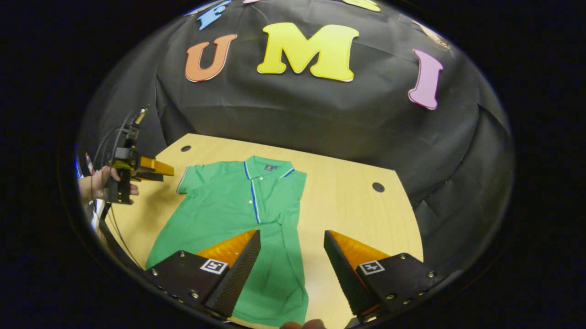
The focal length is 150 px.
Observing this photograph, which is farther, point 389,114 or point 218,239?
point 389,114

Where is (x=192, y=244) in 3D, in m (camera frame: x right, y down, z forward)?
(-0.232, 0.200, 0.237)

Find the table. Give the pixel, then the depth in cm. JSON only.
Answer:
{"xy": [348, 201], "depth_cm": 41.6}

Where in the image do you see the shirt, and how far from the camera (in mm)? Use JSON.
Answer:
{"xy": [229, 205], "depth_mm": 355}

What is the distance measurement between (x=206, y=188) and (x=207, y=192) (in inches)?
0.75

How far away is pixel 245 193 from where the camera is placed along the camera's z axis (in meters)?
0.399

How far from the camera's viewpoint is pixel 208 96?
20.55 inches

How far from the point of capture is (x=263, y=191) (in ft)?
1.350

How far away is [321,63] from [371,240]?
634 mm

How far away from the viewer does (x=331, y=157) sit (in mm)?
626

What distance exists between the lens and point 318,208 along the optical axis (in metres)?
0.386

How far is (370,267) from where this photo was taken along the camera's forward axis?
61mm

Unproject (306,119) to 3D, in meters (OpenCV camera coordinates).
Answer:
(0.049, -0.214, 0.533)

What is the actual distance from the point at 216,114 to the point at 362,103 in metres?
0.621

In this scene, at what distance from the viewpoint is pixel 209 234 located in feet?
0.899

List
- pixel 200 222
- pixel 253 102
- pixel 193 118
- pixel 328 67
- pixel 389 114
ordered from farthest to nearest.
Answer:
pixel 193 118, pixel 253 102, pixel 389 114, pixel 328 67, pixel 200 222

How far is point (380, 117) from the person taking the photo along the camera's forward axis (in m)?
0.448

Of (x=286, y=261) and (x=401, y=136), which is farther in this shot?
(x=401, y=136)

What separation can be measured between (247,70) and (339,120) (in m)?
0.426
